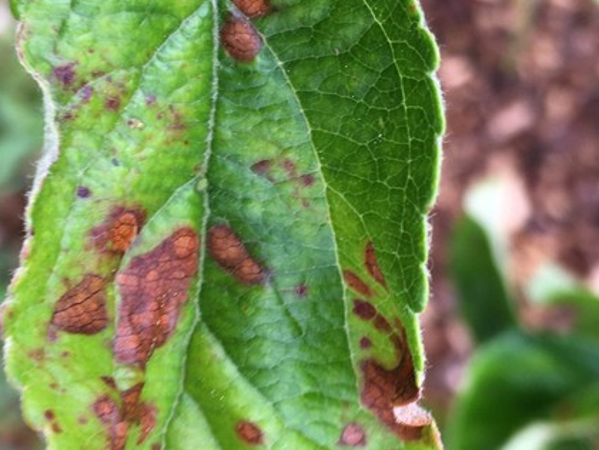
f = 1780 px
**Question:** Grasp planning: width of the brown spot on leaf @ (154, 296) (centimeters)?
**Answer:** 0.6

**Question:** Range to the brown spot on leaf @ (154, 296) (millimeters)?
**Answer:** 159

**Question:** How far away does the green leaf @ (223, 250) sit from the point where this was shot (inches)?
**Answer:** 6.2

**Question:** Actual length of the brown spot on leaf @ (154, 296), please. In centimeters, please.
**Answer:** 1.3

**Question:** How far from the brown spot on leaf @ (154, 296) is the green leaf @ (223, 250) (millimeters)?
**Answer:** 7

